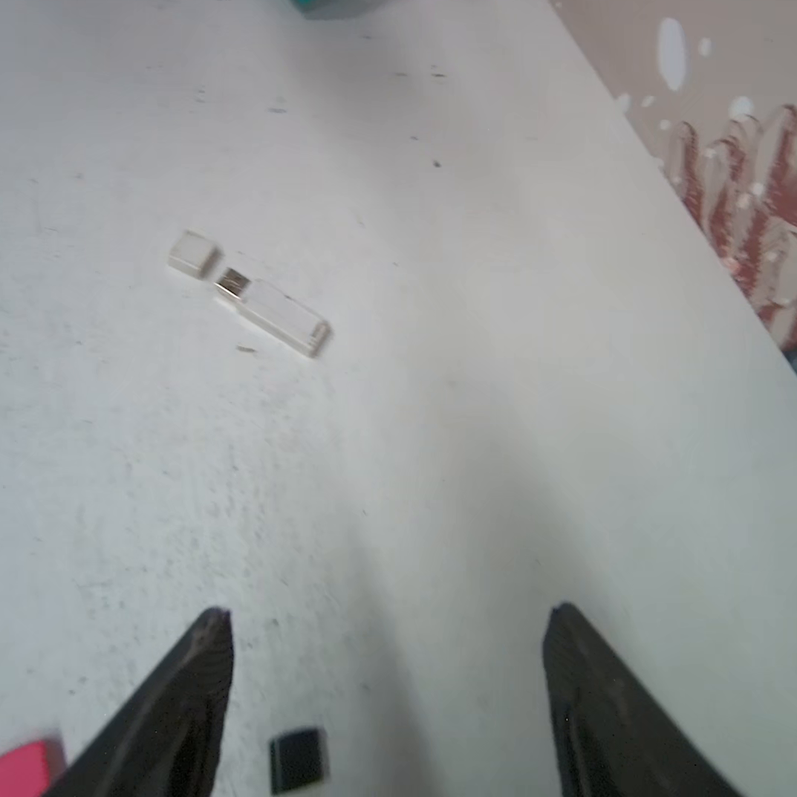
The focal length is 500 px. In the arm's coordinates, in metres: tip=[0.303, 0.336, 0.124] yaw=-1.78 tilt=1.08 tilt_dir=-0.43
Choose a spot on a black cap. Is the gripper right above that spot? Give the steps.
Black cap: at (297, 758)
Where the gripper would land: (277, 658)
Gap right in the picture ≈ 0.010 m
Gap up in the picture ≈ -0.027 m
Picture right, in the arm's axes = (cos(yaw), sin(yaw)) = (cos(-1.78), sin(-1.78)) = (-0.208, -0.978)
Picture up, in the arm's axes = (-sin(yaw), cos(yaw)) = (0.978, -0.208)
Move = gap right × picture right + gap up × picture up = 0.010 × (-0.208, -0.978) + (-0.027) × (0.978, -0.208) = (-0.028, -0.004) m
Goal = tip + move = (0.303, 0.336) + (-0.028, -0.004) = (0.275, 0.332) m
Distance to move = √((-0.028)² + (-0.004)²) = 0.028 m
Lined up (within 0.02 m)? 0.028 ≥ 0.02, so no
